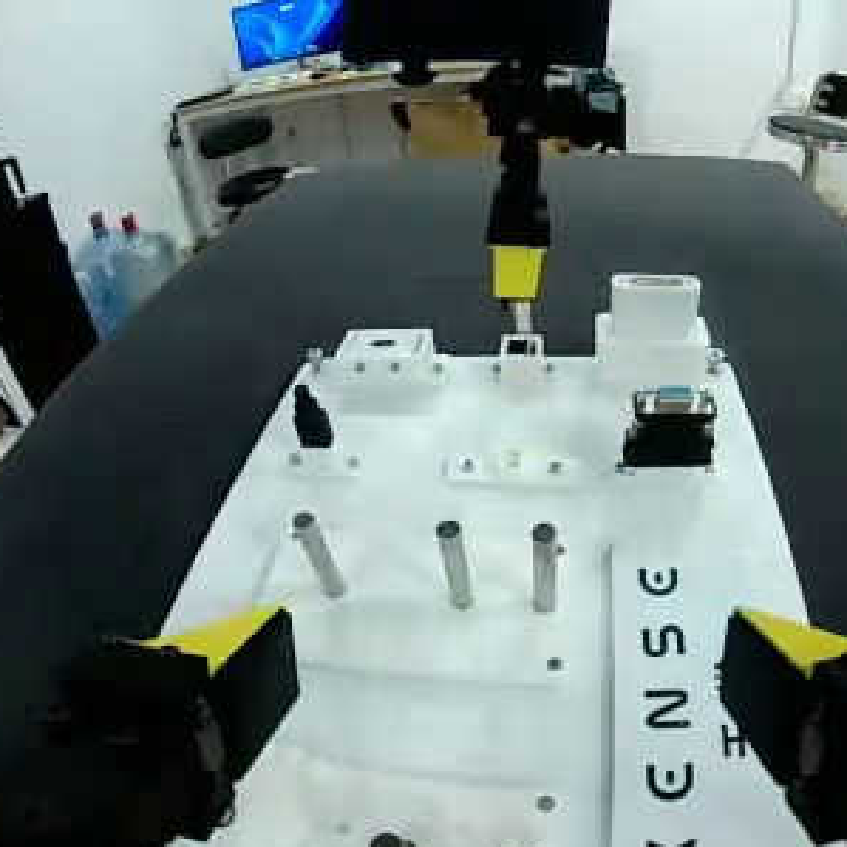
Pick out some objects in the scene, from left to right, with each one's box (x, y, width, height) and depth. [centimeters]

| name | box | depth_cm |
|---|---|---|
| white desk | [173, 65, 317, 173] | 234.5 |
| black stool | [195, 116, 94, 105] | 191.6 |
| metal peg | [292, 513, 56, 85] | 19.3 |
| white plastic block | [317, 329, 131, 85] | 31.8 |
| metal peg | [436, 521, 37, 91] | 19.1 |
| metal peg | [533, 524, 28, 88] | 18.0 |
| white plastic block | [595, 314, 116, 74] | 29.3 |
| white plastic block | [609, 275, 91, 68] | 28.8 |

